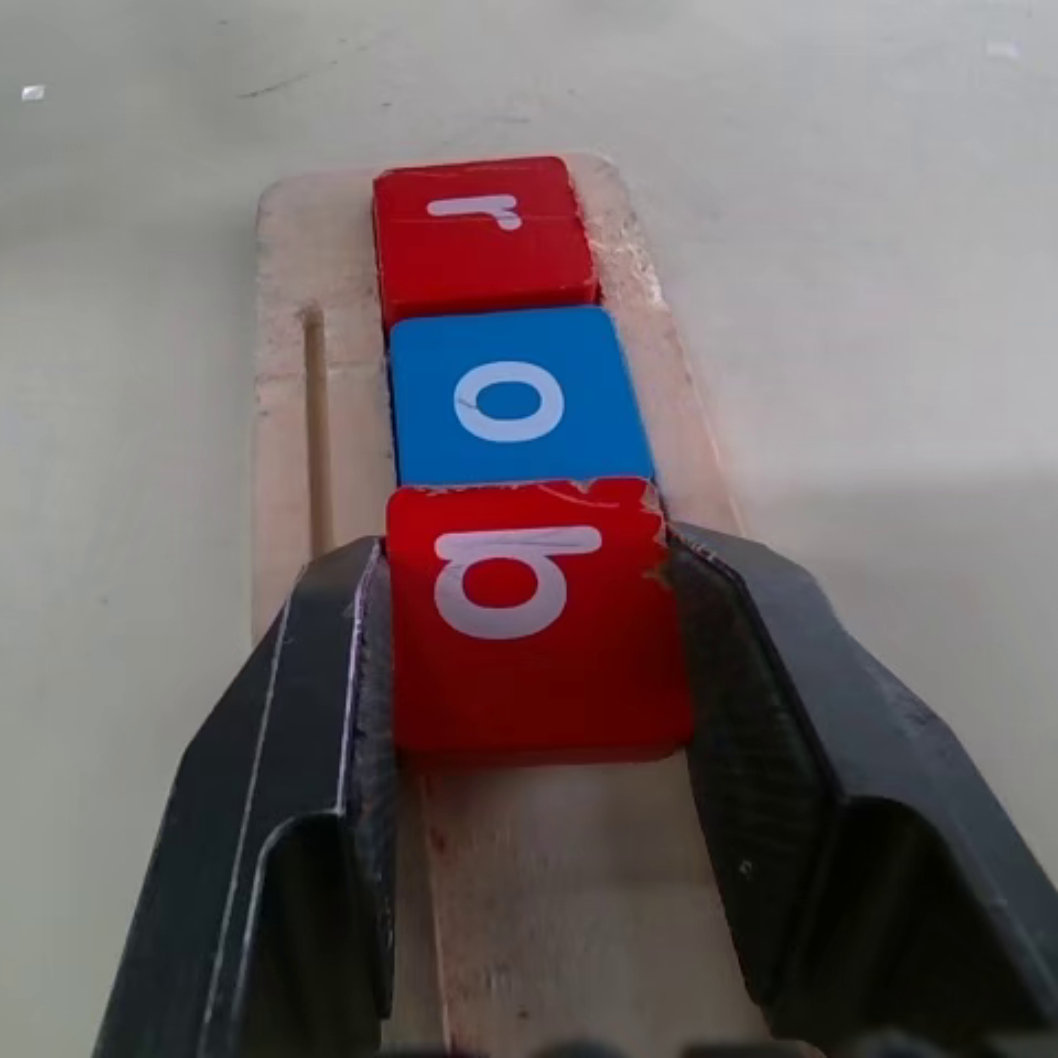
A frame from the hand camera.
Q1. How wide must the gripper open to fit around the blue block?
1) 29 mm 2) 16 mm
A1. 1

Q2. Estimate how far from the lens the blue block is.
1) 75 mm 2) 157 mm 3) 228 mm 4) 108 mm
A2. 4

